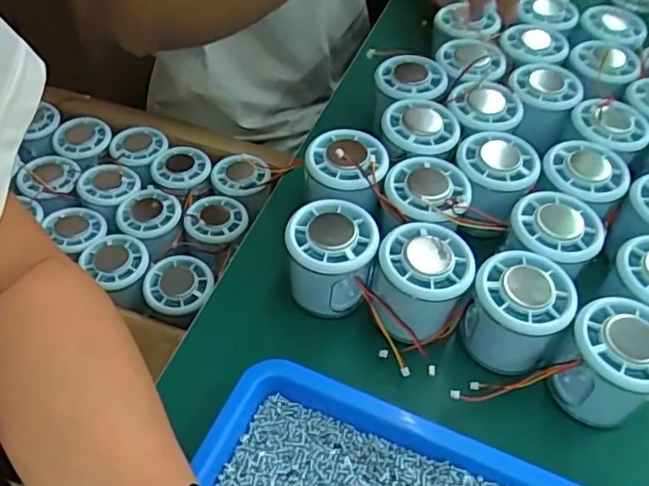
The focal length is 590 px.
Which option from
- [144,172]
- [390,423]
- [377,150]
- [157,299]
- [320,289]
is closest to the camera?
[390,423]

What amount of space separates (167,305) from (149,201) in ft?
0.38

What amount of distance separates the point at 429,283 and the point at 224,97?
42.7 cm

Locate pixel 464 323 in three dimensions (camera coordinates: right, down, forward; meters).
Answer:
(0.087, 0.050, 0.365)

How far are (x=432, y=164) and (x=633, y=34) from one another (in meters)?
0.26

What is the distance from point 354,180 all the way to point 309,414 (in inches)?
5.94

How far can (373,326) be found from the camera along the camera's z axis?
0.38 metres

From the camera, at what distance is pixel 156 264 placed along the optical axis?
0.49 m

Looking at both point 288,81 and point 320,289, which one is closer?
point 320,289

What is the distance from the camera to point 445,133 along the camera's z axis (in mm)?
420

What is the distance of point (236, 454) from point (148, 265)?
22.6cm

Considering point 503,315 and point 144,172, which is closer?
point 503,315

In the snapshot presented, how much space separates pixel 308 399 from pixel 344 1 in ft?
1.48

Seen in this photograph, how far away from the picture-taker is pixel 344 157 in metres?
0.38

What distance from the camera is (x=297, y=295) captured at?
0.38 m

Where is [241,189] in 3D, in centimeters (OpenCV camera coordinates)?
(-7.7, -5.0, 54.7)

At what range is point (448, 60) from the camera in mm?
469

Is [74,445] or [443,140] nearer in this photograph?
[74,445]

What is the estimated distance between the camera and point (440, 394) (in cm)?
36.7

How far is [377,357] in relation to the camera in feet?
1.22

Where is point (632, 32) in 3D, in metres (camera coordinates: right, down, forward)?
(0.265, -0.181, 0.505)

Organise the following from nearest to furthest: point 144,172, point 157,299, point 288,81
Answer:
point 157,299, point 144,172, point 288,81

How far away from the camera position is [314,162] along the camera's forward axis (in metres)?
0.40
